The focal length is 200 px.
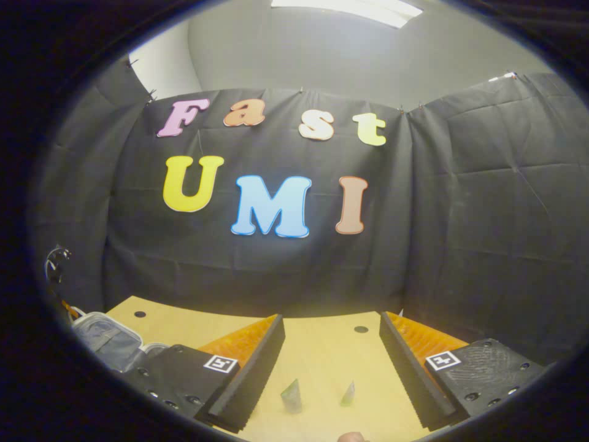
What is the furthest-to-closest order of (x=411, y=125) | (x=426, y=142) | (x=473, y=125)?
1. (x=411, y=125)
2. (x=426, y=142)
3. (x=473, y=125)

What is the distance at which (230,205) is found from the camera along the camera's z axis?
36.62 inches

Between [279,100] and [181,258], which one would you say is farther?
[279,100]

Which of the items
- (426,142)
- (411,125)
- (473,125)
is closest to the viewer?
(473,125)

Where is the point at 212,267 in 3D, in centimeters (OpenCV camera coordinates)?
(-41.4, 25.3, 88.3)

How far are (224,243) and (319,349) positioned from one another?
2.197 feet

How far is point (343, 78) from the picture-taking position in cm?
136.6

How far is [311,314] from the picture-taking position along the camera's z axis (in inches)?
35.29

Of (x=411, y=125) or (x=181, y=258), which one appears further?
(x=411, y=125)

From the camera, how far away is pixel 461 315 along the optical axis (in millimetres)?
544

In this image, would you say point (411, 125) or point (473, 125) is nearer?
point (473, 125)

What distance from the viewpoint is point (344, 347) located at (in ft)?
1.792

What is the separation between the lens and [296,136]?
983 mm

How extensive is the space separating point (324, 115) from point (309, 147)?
0.287 metres

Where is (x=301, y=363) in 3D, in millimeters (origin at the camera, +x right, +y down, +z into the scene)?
(-7, 512, 470)

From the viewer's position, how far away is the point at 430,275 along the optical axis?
0.779 metres

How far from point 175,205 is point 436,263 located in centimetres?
138.3

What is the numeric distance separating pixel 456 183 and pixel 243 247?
1133 mm

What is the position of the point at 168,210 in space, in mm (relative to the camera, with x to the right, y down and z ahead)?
(-684, -65, 886)

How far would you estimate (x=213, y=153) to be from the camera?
3.103ft

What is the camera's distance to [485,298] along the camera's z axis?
1.510ft

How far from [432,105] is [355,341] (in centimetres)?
162.2

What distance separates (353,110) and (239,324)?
4.804 ft
